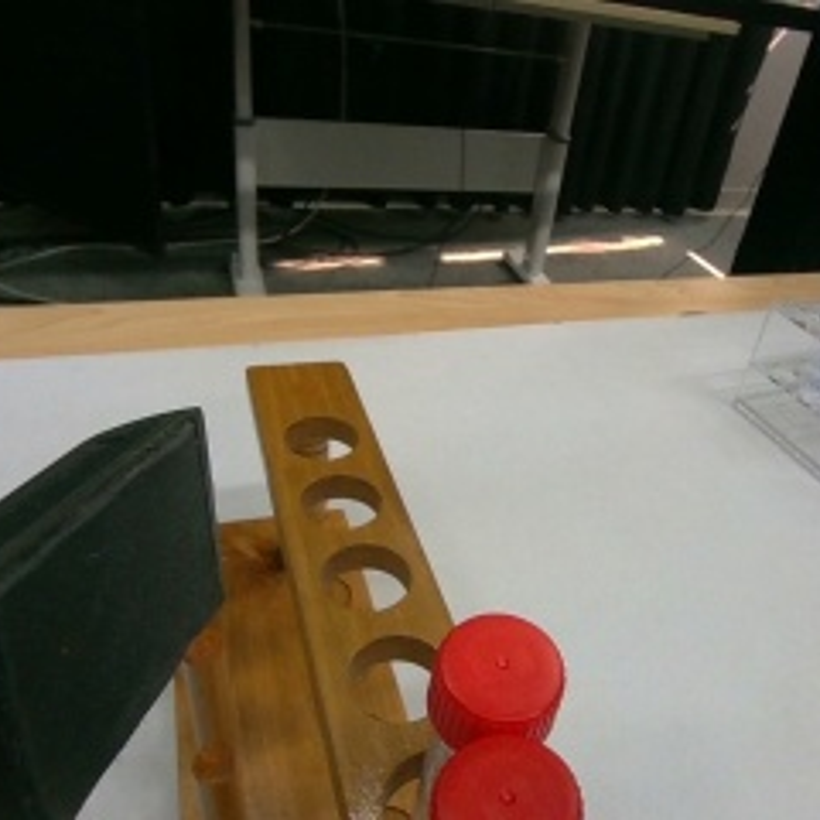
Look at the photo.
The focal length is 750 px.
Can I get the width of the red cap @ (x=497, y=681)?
About 2.0 cm.
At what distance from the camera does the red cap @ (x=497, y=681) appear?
Estimated at 11.4 cm.
